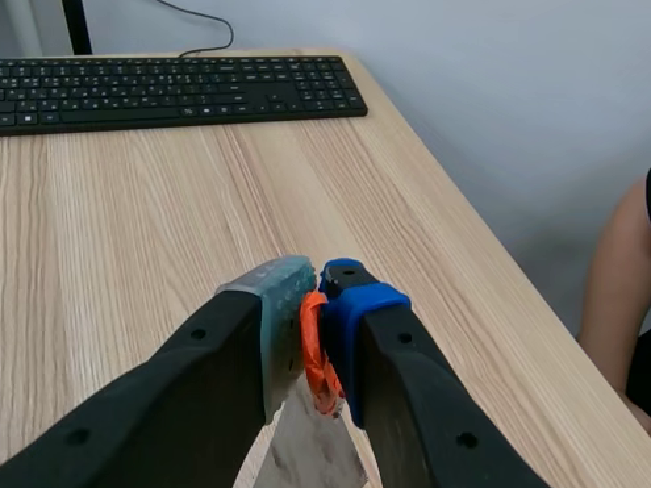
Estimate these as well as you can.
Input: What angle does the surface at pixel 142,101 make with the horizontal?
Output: around 5°
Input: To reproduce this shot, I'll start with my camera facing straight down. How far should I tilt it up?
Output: around 44°
